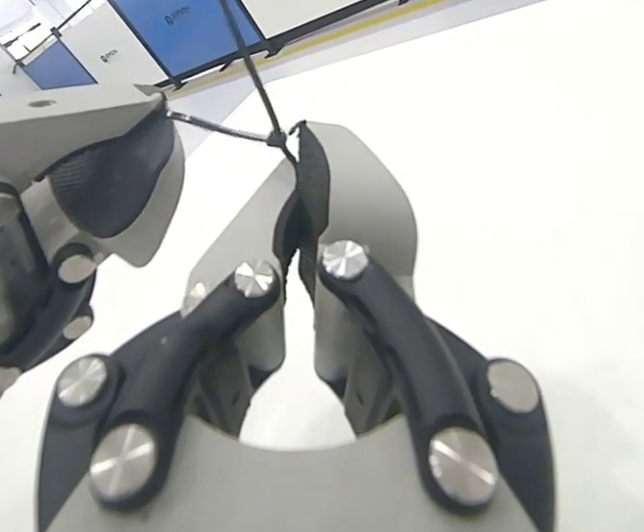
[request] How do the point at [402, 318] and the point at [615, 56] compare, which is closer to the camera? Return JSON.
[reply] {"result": "point at [402, 318]"}
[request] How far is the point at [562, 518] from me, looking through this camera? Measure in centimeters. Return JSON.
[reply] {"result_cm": 17.7}
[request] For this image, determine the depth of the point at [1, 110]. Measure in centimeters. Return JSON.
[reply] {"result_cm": 10.2}
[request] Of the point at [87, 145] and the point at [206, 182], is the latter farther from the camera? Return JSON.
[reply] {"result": true}
